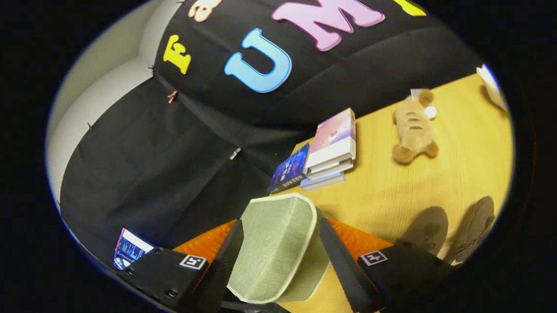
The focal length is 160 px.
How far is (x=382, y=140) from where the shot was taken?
0.434 metres

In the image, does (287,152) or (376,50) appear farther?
(287,152)

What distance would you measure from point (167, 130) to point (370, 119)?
1.286 m

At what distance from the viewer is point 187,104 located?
1115mm

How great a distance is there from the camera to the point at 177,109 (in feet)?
3.585

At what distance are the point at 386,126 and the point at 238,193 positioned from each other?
37.94 inches

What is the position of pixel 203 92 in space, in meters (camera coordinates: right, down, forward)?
(-0.540, -0.527, 0.976)

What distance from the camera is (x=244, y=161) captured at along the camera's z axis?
1.154 meters

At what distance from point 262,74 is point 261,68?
36 millimetres

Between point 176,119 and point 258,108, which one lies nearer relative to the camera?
point 258,108

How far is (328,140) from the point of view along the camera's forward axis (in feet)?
1.665

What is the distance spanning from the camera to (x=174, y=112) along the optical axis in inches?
42.16

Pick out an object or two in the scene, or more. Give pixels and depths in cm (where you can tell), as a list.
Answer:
- wooden table (405,190): 26.8 cm
- green fabric lid (275,248)

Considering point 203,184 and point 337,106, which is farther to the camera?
point 203,184

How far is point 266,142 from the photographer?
1.092m

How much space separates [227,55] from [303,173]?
77.9 cm

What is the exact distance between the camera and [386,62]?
1.273ft

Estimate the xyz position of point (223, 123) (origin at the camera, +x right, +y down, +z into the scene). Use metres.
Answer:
(-0.402, -0.274, 1.114)
